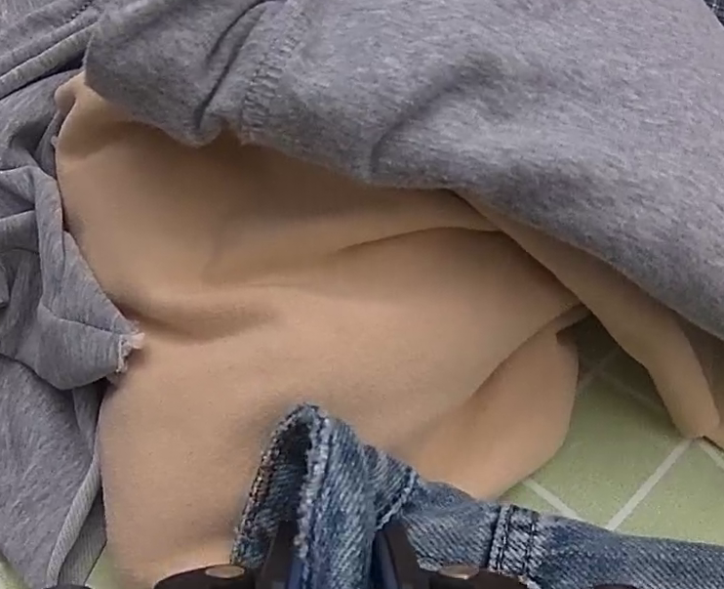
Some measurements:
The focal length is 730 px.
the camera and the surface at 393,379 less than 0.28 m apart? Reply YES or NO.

YES

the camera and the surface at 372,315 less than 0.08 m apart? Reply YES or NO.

NO

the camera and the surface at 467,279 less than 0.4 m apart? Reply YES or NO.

YES

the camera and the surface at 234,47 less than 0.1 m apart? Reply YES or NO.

NO

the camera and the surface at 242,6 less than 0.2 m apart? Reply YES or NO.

YES

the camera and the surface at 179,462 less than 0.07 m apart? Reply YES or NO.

NO

